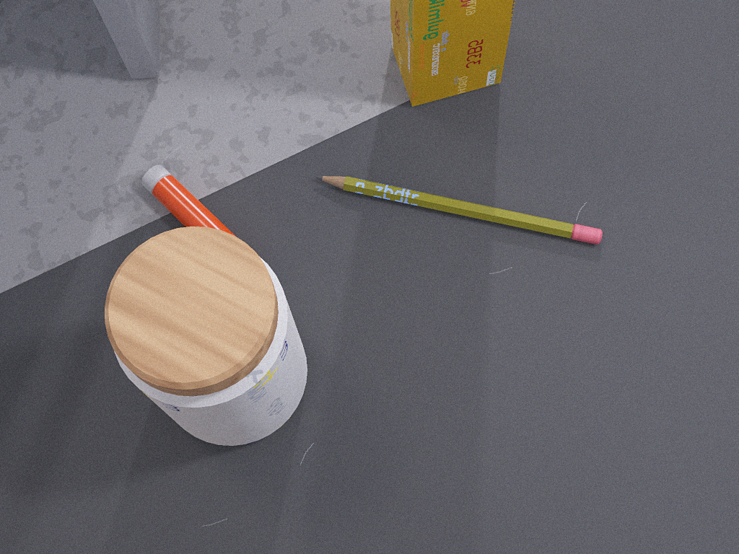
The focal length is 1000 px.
Determine the distance from the pencil at (466,208) to the jar at (207,335).
a) 0.169 metres b) 0.353 metres
Answer:
a
How far is the surface at (507,541) to the surface at (621,335)?
a) 0.054 metres b) 0.108 metres c) 0.013 metres d) 0.027 metres
Answer:
b
depth check: the surface at (186,314) beyond the surface at (413,66)?
a) No b) Yes
Answer:
a
